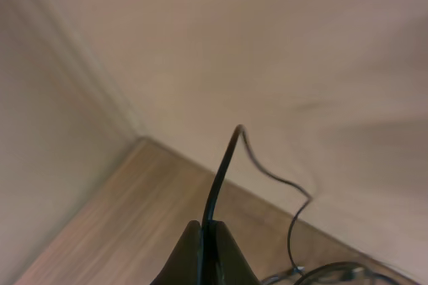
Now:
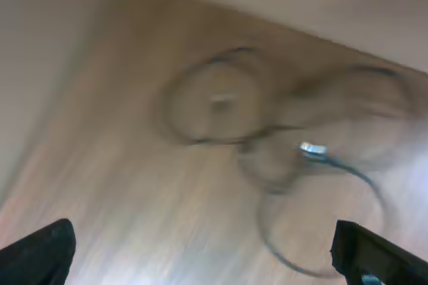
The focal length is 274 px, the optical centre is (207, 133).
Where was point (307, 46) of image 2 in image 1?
[308, 237]
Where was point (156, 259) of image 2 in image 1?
out of view
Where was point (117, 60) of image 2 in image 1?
[118, 214]
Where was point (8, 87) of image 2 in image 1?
[2, 232]
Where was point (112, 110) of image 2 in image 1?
[99, 270]
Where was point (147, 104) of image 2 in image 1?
[137, 271]
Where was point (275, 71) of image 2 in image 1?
[275, 260]
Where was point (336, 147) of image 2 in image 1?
out of view
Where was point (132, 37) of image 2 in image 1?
[139, 193]
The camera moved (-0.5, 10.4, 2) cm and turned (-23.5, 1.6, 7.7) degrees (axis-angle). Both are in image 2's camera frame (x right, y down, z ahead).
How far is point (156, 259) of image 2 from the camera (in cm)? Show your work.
Same point in image 1: out of view, so can't triangulate
Depth ~ 46.7 cm
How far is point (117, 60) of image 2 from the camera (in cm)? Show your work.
Same point in image 1: (118, 214)
Lens distortion: small
With the camera's turn undone = (118, 214) rotated by (23.5, -1.6, -7.7) degrees = (117, 111)
Shift in y = 111 - 60 = 51 px
Pixels from centre = 111 - 133 = -22 px
Depth = (focal length * move down - pixels from centre * move ahead) / shift = (274 * 10.4 - (-22) * 2) / 51 = (2849.6 - (-44)) / 51 = 2893.6 / 51 = 56.7 cm
